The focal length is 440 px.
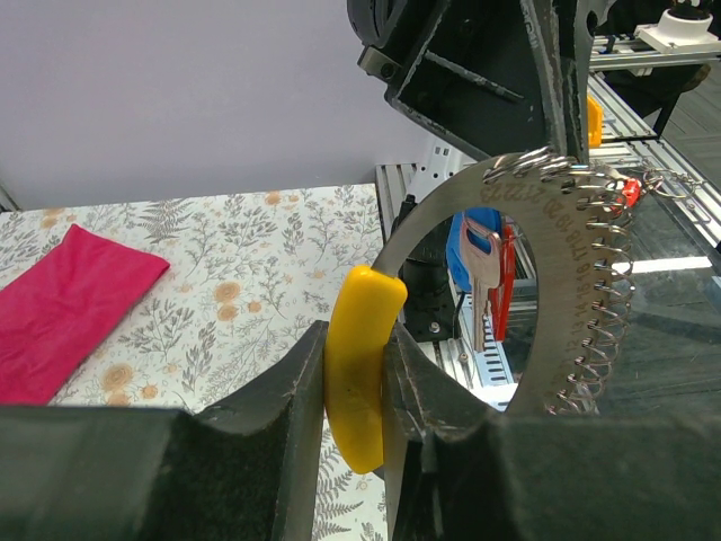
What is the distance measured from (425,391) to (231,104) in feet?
2.53

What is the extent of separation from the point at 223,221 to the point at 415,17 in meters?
0.65

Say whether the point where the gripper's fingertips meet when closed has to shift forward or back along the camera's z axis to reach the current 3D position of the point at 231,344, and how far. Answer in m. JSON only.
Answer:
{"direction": "forward", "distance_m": 0.440}

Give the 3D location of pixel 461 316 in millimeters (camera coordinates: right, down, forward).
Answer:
(135, 55, 603)

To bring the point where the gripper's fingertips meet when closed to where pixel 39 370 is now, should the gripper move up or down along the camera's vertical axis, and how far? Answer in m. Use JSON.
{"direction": "down", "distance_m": 0.100}

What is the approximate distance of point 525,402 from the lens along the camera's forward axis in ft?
0.49

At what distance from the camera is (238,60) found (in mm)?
699

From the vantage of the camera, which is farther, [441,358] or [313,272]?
[313,272]

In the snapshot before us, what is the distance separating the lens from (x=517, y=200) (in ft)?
0.36

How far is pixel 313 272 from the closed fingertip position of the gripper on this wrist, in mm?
531

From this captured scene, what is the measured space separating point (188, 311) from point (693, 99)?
3.43 meters

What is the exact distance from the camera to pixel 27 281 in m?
0.67

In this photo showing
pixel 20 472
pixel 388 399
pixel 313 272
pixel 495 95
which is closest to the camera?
pixel 20 472

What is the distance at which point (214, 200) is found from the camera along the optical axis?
0.81 meters

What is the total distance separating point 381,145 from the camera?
83.1cm

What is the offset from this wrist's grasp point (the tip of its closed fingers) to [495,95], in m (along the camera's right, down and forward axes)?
(0.051, -0.084, 0.008)

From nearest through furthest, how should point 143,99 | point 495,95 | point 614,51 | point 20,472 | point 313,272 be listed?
point 20,472, point 495,95, point 313,272, point 143,99, point 614,51

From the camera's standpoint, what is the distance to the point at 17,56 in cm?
67.2

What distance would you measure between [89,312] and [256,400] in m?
0.65

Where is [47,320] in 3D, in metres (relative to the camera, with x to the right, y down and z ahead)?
(-0.442, 0.062, 0.607)

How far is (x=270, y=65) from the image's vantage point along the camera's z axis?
2.330 ft

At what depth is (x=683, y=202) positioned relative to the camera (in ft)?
2.48

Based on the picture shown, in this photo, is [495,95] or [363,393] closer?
[363,393]

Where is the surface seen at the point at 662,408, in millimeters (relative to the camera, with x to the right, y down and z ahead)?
(350, 154, 505)

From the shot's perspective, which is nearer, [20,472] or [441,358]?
[20,472]

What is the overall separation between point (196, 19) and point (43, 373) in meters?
0.54

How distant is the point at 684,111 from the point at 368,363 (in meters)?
3.43
